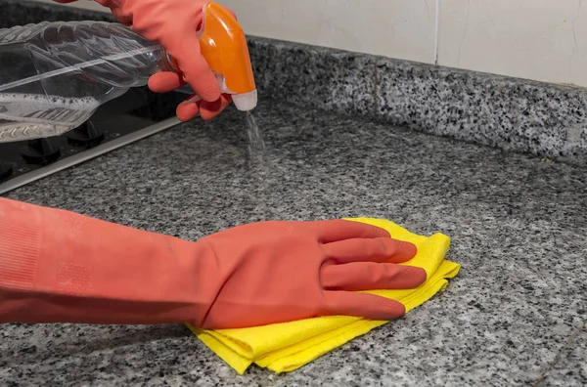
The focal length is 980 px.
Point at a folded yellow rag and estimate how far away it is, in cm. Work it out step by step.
Location: (335, 327)
Endpoints: (227, 363), (454, 263)
Apparent size = √((454 − 227)² + (363 − 263)²) = 248 px
Real size ≈ 19.0 cm
Depth = focal length × real size ÷ apparent size = 980 × 19.0 ÷ 248 = 75.1 cm
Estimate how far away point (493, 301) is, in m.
0.792
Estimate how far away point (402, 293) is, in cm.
79.9
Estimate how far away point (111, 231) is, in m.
0.720
